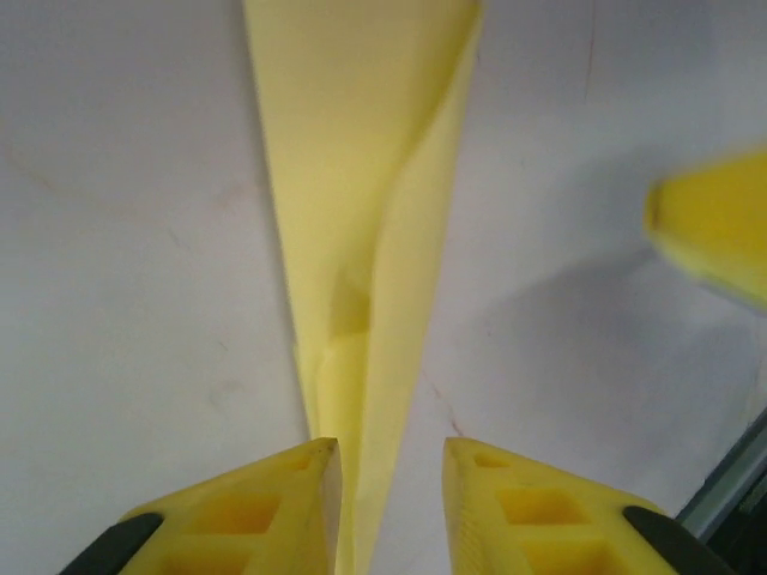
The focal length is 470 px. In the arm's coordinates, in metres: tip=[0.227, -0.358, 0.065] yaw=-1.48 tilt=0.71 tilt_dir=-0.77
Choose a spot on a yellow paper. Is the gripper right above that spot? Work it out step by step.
Yellow paper: pixel (363, 78)
Where the gripper would land: (298, 409)
Offset right in the image ≈ 0.021 m
Offset up in the image ≈ 0.099 m
Image right, in the arm's axes = (cos(yaw), sin(yaw)) = (cos(-1.48), sin(-1.48)) = (0.091, -0.996)
Image up, in the arm's axes = (-sin(yaw), cos(yaw)) = (0.996, 0.091)
Move = offset right × image right + offset up × image up = 0.021 × (0.091, -0.996) + 0.099 × (0.996, 0.091) = (0.101, -0.012) m
Goal = tip + move = (0.227, -0.358) + (0.101, -0.012) = (0.328, -0.370) m
Length of the move = √(0.101² + (-0.012)²) = 0.102 m
Lined up (within 0.02 m)? 0.102 ≥ 0.02, so no
